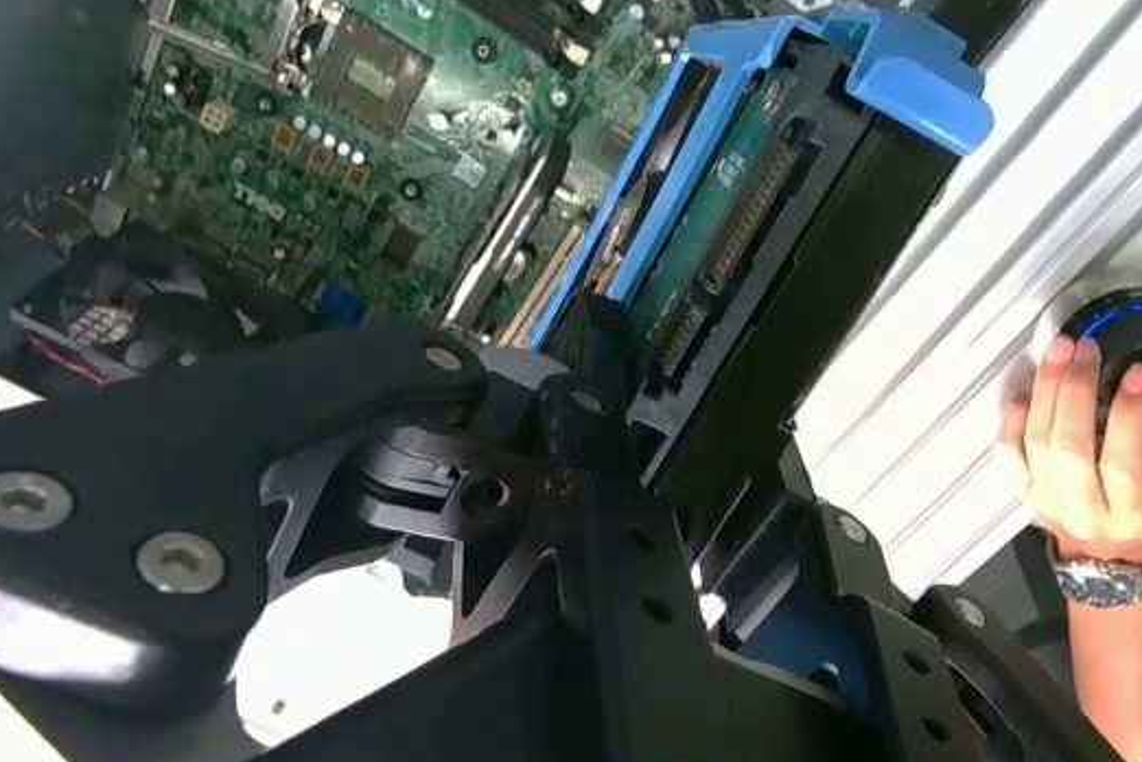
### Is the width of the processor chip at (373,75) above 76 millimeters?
Nope

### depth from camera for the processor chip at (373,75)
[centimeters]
39 centimeters

